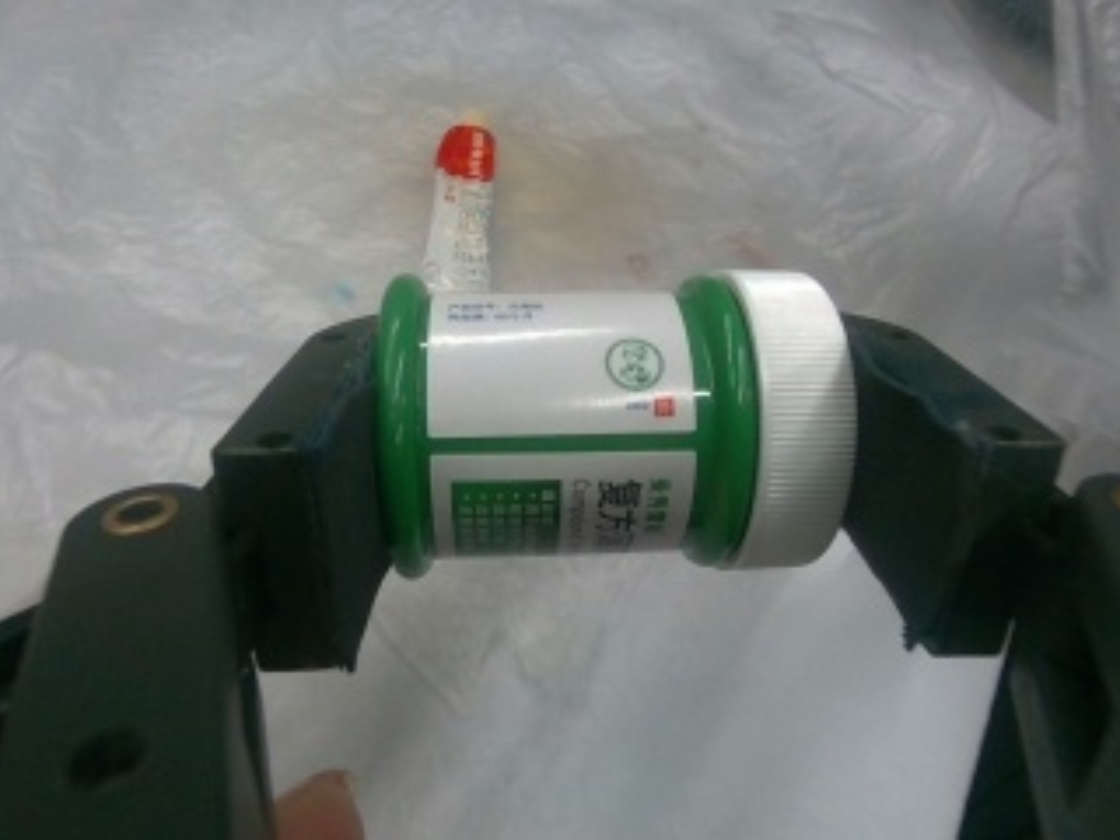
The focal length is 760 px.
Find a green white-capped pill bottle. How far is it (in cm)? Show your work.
Position in the image: (614, 421)
Edge pixels: (378, 427), (853, 414)
Apparent span = √((853 - 378)² + (427 - 414)²) = 475 px
Real span ≈ 5.1 cm
Depth = focal length × real span / apparent span = 760 × 5.1 / 475 = 8.2 cm
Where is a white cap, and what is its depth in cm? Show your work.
Position in the image: (803, 372)
Edge pixels: (790, 274), (793, 564)
Apparent span = √((793 - 790)² + (564 - 274)²) = 290 px
Real span ≈ 3.4 cm
Depth = focal length × real span / apparent span = 760 × 3.4 / 290 = 8.9 cm
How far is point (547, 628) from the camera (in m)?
0.193
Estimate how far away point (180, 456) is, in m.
0.210
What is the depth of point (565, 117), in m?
0.331
